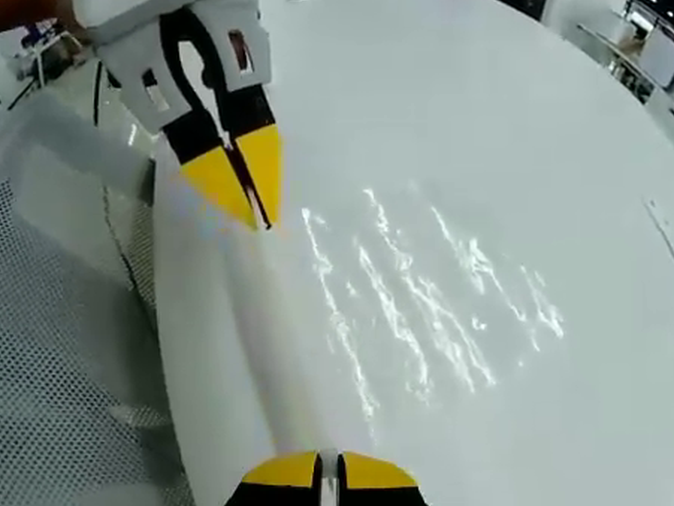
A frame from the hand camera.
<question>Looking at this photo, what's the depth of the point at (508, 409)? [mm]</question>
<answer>Estimated at 165 mm.</answer>
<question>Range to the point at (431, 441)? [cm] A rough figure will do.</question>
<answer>The depth is 16 cm.</answer>
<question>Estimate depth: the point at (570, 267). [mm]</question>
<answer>That's 221 mm.</answer>
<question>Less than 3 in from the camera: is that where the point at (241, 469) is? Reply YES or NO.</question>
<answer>NO.</answer>
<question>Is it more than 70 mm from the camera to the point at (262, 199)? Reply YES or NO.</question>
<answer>YES.</answer>
